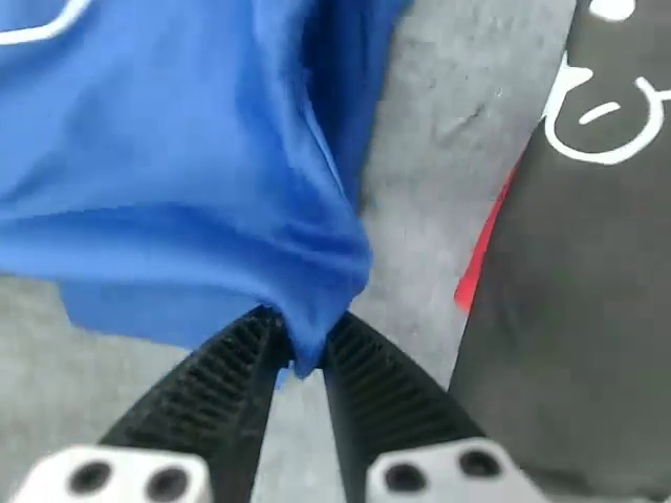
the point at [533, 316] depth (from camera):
14.9 centimeters
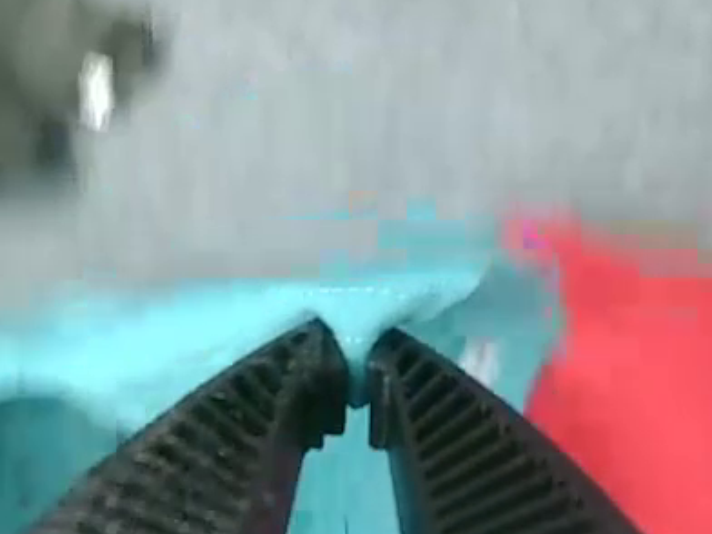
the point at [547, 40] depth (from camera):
32.5 centimeters
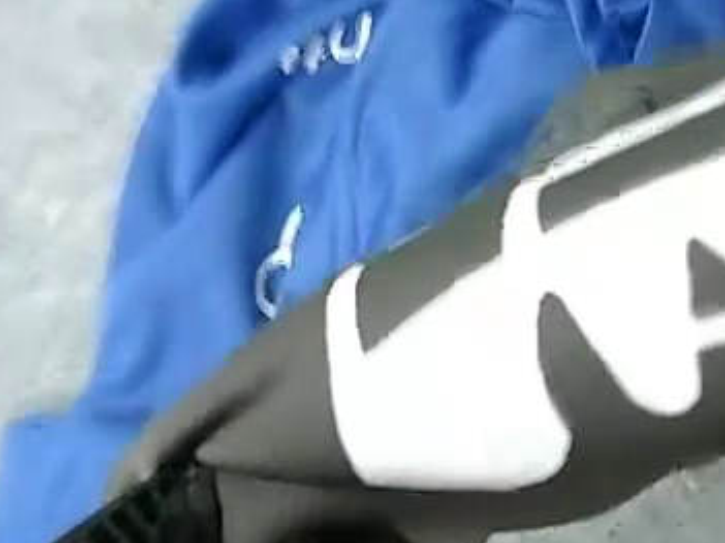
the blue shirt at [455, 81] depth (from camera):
27.4 centimeters
